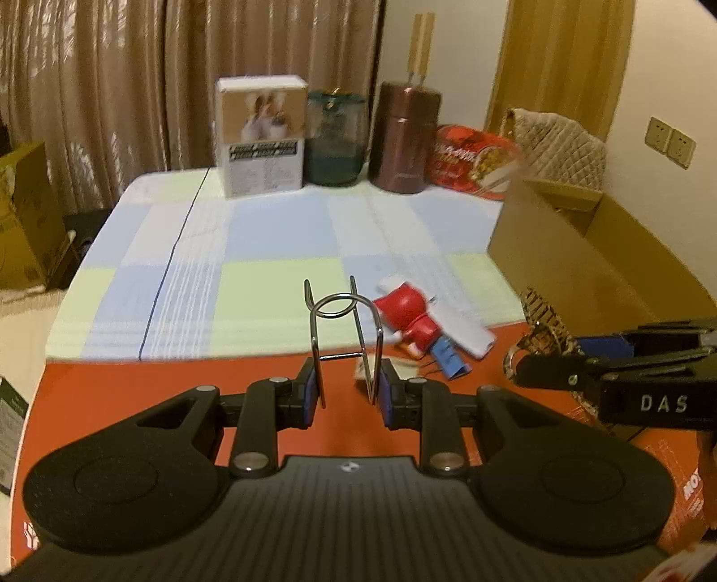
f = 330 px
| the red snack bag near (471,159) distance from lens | 0.590 m |
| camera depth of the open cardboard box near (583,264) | 0.279 m |
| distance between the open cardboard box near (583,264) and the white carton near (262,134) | 0.458 m |
